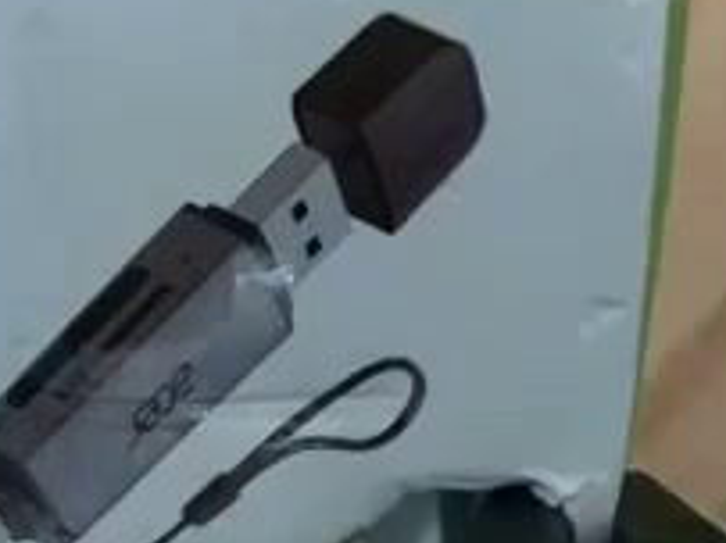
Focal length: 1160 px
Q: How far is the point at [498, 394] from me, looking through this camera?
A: 9 centimetres
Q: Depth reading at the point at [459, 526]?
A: 10 centimetres
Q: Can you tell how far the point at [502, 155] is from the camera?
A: 9 centimetres
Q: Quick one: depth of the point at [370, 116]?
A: 9 centimetres
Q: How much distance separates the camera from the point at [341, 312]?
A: 9 centimetres
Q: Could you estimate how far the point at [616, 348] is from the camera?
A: 9 centimetres
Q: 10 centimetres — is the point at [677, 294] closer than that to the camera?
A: no
